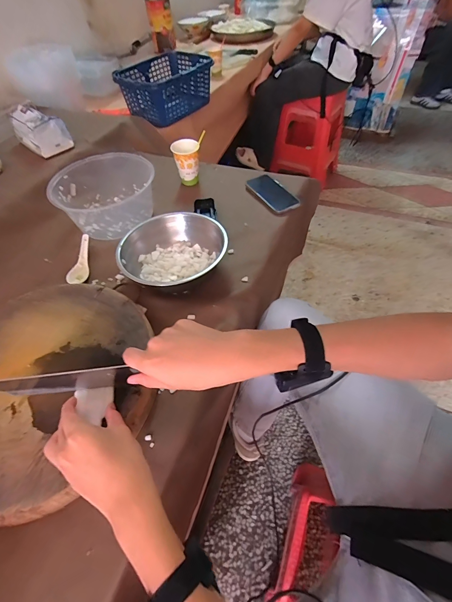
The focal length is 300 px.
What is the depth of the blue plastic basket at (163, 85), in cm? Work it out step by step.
Edges: (112, 78), (210, 78)
True span across the line of sight ~ 36.0 cm
Span in pixels = 210 - 112 = 98 px
Depth = focal length * true span / span in pixels = 300 * 36.0 / 98 = 110.2 cm
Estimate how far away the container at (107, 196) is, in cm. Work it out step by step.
Edges: (46, 195), (152, 195)
True span across the line of sight ~ 25.4 cm
Span in pixels = 152 - 46 = 106 px
Depth = focal length * true span / span in pixels = 300 * 25.4 / 106 = 71.9 cm
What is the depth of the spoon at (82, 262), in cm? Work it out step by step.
Edges: (88, 235), (68, 284)
True span across the line of sight ~ 11.2 cm
Span in pixels = sqrt((88 - 68)**2 + (284 - 235)**2) = 53 px
Depth = focal length * true span / span in pixels = 300 * 11.2 / 53 = 63.4 cm
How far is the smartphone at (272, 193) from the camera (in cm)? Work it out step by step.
Edges: (253, 178), (291, 210)
True span across the line of sight ~ 12.5 cm
Span in pixels = sqrt((291 - 253)**2 + (210 - 178)**2) = 50 px
Depth = focal length * true span / span in pixels = 300 * 12.5 / 50 = 75.0 cm
